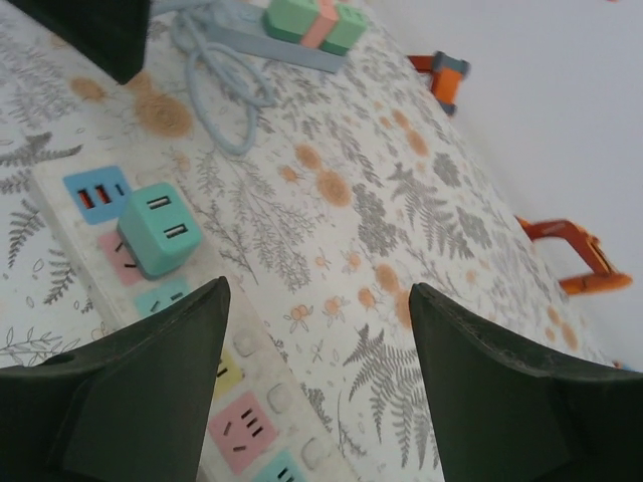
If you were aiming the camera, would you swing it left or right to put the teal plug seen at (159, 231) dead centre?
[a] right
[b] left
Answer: b
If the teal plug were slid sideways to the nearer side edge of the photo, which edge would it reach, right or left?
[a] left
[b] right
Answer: a
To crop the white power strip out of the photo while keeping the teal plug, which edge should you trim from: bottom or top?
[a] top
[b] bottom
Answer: b
